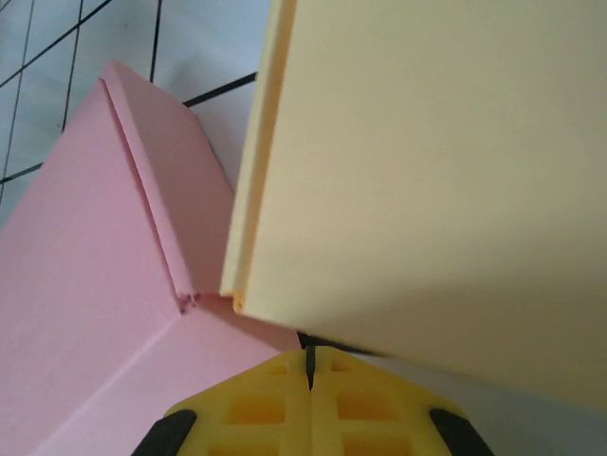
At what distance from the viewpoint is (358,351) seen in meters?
0.107

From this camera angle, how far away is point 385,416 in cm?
6.9

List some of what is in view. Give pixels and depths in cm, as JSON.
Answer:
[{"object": "yellow box", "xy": [427, 190], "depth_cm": 6.4}]

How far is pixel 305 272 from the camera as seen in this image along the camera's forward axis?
0.242ft

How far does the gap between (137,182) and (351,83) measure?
70 mm

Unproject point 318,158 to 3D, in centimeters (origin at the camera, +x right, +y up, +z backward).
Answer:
(0.3, 1.5, -7.6)

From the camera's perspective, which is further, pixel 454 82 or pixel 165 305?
pixel 165 305

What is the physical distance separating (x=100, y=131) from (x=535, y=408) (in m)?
0.148

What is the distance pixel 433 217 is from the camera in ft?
0.206

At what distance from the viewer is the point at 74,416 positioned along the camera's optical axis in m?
0.108

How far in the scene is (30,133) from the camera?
0.285 meters

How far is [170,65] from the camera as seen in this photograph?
18.7cm

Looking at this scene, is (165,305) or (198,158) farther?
(198,158)

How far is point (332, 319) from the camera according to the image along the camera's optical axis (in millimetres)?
70

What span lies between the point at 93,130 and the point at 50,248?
0.045m

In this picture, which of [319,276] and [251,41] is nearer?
[319,276]

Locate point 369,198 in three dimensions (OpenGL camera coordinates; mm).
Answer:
(12, 6, -69)
